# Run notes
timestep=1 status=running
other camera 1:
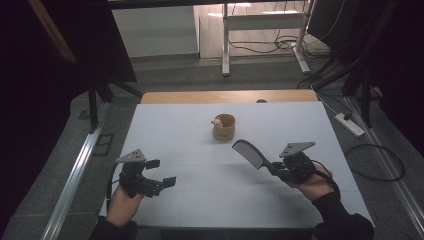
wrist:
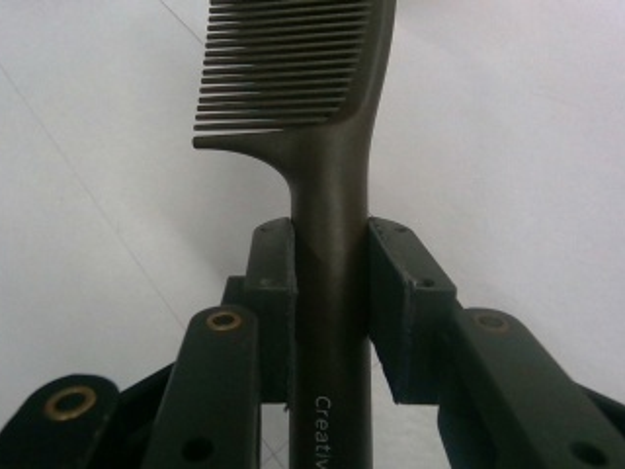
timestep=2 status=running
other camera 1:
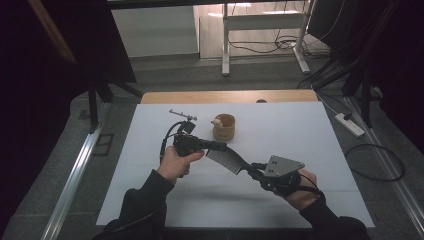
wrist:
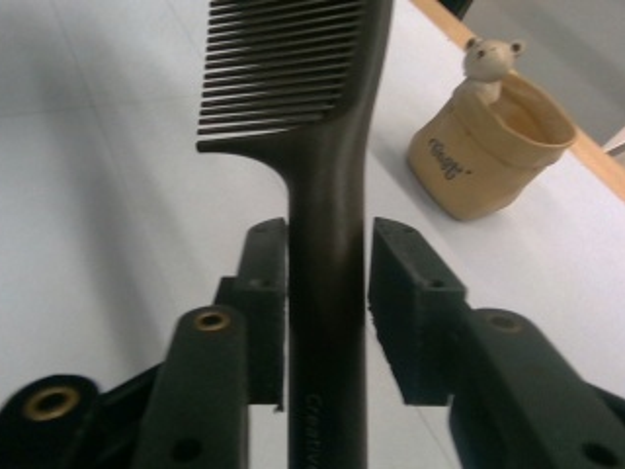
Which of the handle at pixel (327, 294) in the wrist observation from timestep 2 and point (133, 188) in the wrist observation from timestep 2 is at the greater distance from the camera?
point (133, 188) in the wrist observation from timestep 2

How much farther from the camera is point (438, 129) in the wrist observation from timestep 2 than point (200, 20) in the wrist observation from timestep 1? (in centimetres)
6.2

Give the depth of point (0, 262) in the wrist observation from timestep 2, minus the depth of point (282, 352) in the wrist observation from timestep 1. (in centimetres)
12.3

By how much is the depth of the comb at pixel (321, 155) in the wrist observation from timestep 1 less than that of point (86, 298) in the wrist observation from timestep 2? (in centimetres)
11.0

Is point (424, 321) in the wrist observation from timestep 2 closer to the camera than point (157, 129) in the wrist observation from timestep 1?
yes

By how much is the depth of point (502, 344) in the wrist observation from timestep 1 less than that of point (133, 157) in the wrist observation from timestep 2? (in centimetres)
19.1

